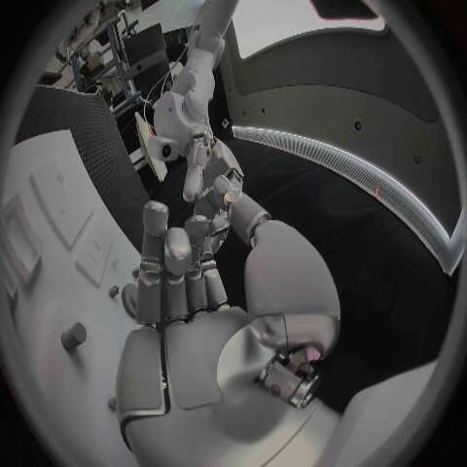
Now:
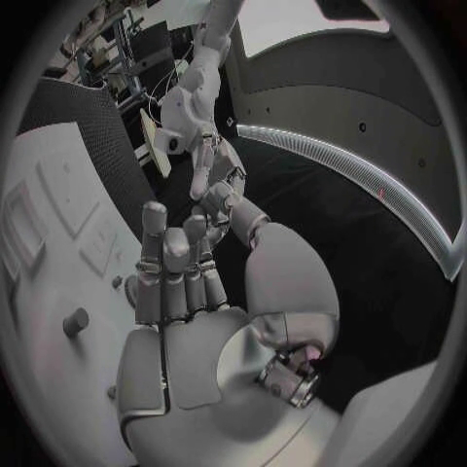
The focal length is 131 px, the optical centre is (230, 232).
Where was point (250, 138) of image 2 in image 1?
[246, 139]
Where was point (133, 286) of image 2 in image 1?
[130, 295]
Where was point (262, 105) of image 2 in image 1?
[257, 106]
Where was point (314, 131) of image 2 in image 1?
[310, 131]
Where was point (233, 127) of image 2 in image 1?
[229, 129]
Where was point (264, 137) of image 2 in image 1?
[260, 138]
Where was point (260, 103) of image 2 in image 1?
[255, 104]
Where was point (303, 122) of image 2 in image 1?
[298, 121]
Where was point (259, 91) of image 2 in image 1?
[254, 92]
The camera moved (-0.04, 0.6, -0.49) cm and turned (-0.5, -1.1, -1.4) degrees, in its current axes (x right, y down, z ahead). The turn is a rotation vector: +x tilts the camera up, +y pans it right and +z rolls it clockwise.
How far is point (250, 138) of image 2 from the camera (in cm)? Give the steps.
Same point in image 1: (246, 139)
Lens distortion: too large to triangulate
Depth by eye: about 208.9 cm
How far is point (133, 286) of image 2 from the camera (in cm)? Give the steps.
Same point in image 1: (130, 295)
Lens distortion: too large to triangulate
Depth by eye: about 21.1 cm
